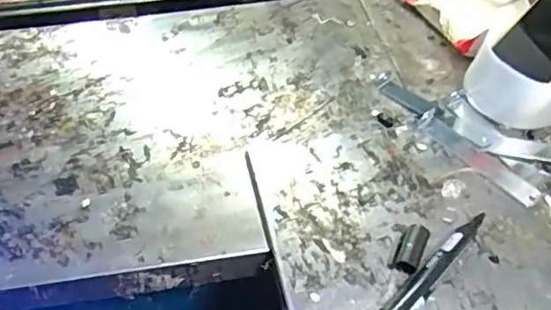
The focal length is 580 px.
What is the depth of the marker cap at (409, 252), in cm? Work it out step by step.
Edges: (420, 225), (401, 273)
Real size ≈ 3.8 cm
Size in pixels = √((420 − 401)² + (273 − 225)²) = 52 px
Distance = focal length × real size ÷ size in pixels = 580 × 3.8 ÷ 52 = 42.4 cm
